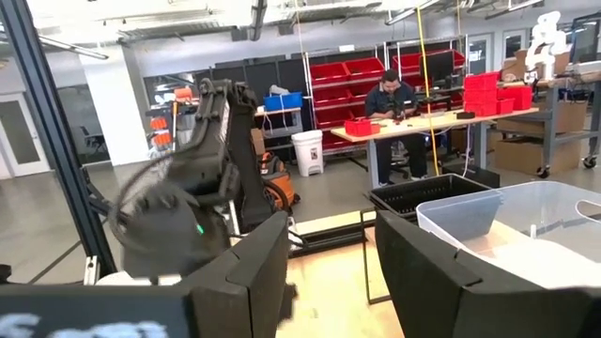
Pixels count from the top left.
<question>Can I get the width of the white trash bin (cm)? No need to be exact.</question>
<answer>34 centimetres.</answer>
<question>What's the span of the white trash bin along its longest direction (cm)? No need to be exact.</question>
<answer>56 centimetres.</answer>
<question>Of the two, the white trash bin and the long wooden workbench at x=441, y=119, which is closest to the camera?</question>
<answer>The long wooden workbench.</answer>
